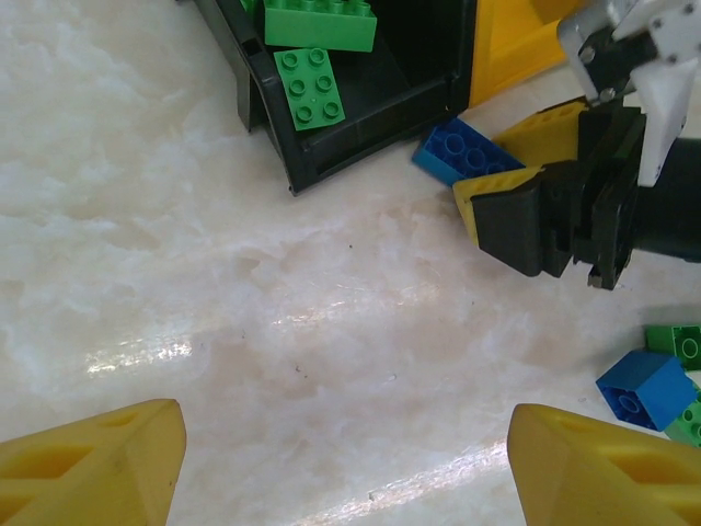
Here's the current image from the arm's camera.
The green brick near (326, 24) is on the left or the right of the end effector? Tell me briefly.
The green brick near (326, 24) lies to the gripper's left.
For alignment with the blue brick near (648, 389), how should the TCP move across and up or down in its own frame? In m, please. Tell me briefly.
Go 0.189 m right and 0.113 m down.
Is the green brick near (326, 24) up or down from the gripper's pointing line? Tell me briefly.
It's up.
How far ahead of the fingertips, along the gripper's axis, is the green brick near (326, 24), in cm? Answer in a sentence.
Projected onto the approach axis, the distance from the fingertips to the green brick near (326, 24) comes to 20.8 cm.
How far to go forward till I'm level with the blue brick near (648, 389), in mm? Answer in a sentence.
The fingertips would draw even with the blue brick near (648, 389) after a forward move of 137 mm.
